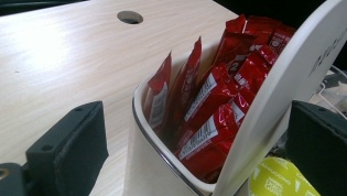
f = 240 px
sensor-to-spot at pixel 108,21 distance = 42.7 cm.
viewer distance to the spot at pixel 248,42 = 17.7 cm.
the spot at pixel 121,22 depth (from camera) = 43.2 cm.
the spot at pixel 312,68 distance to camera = 9.8 cm.
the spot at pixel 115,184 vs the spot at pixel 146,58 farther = The spot at pixel 146,58.
